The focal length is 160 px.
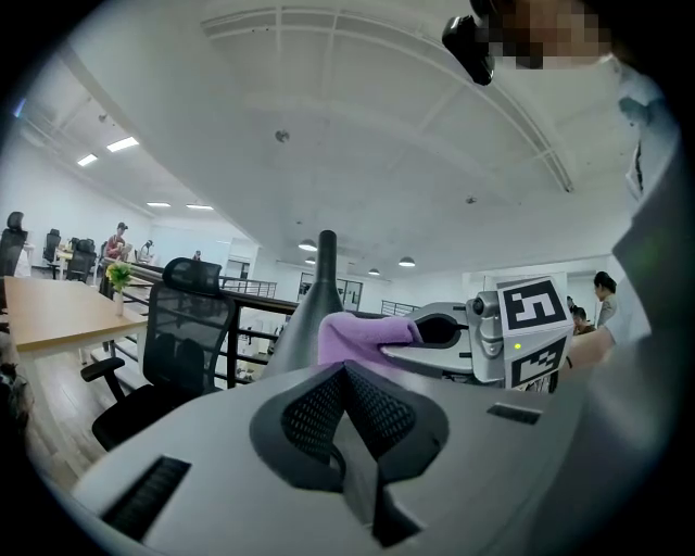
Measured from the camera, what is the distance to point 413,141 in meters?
1.940

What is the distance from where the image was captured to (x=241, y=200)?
2806 mm

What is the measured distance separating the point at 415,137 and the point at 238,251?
5.584 metres

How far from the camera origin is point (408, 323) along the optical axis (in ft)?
0.554

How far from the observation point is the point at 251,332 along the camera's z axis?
88.8 centimetres

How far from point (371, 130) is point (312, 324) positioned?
2.836 metres

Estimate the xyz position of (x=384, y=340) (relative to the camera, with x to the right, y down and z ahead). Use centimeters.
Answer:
(4.1, 6.9, 17.0)

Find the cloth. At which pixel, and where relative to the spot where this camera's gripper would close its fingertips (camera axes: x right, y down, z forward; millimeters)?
(354, 333), offset (0, 12, 74)

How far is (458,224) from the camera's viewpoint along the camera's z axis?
3.304 meters

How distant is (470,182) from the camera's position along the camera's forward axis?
2246 millimetres

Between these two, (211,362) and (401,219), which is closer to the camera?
(211,362)

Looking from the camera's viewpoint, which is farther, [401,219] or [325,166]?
[401,219]

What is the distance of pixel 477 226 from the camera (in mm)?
3125

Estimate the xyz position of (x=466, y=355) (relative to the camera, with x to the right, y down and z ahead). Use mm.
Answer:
(117, 77, 131)

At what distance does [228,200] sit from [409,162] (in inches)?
130.33

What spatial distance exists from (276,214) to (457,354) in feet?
15.821

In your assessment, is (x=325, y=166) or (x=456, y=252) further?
(x=456, y=252)

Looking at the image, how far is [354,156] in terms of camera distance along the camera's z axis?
8.039ft
